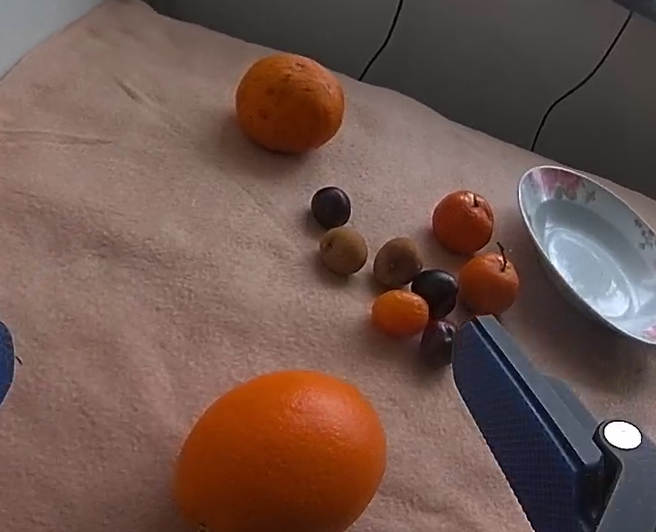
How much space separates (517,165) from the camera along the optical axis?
0.479 metres

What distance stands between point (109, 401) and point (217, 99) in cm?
24.7

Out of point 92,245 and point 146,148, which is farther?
point 146,148

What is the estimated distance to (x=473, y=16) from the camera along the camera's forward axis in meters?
0.552

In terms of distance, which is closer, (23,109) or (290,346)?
(290,346)

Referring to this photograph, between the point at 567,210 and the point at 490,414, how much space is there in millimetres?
367

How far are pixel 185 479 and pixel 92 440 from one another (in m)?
0.051

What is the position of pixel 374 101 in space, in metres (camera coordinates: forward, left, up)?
(0.451, -0.042, 0.138)

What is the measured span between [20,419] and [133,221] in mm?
122

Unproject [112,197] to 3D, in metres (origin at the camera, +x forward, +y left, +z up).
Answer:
(0.271, 0.113, 0.035)

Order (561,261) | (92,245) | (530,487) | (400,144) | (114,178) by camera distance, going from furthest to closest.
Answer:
1. (400,144)
2. (561,261)
3. (114,178)
4. (92,245)
5. (530,487)

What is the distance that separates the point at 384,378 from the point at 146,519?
12.9 centimetres

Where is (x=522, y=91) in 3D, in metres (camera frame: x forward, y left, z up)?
(0.610, -0.241, 0.199)

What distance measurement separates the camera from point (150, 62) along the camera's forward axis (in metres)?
0.371

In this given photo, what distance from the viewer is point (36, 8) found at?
11.58 inches

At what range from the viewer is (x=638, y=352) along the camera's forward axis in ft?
1.145

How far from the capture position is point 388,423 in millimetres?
243

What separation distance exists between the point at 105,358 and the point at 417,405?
0.471ft

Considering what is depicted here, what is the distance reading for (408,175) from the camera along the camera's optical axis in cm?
39.1

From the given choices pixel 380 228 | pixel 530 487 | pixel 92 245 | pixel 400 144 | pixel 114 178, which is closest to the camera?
pixel 530 487

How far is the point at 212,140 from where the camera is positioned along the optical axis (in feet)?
1.108

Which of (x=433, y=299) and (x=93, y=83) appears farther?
(x=93, y=83)

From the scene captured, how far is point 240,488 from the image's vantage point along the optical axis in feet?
0.491
